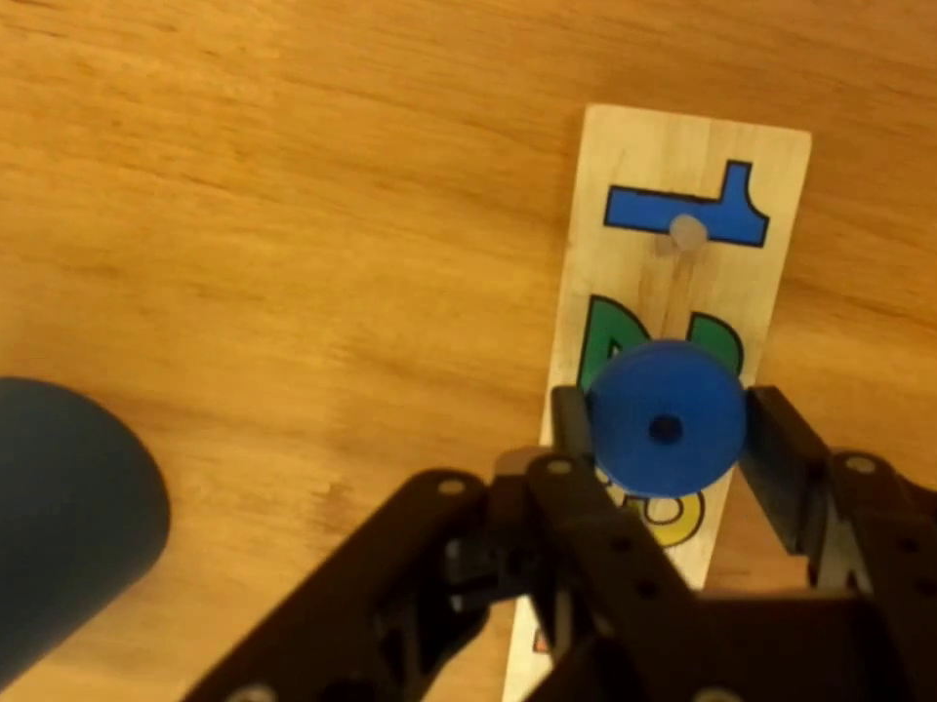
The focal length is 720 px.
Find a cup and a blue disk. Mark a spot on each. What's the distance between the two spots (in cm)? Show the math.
Cup: pixel (26, 526), depth ≈ 17.6 cm
Blue disk: pixel (668, 386), depth ≈ 16.2 cm
Gap in the image plane ≈ 15.9 cm
Depth gap = 17.6 - 16.2 = 1.4 cm
Distance = sqrt(gap in the image plane^2 + depth gap^2) = sqrt(15.9^2 + 1.4^2) = 16.0 cm
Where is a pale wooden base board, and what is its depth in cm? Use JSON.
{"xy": [701, 160], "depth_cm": 17.4}
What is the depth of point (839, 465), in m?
0.13
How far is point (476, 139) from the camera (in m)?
0.18
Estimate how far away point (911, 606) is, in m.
0.08
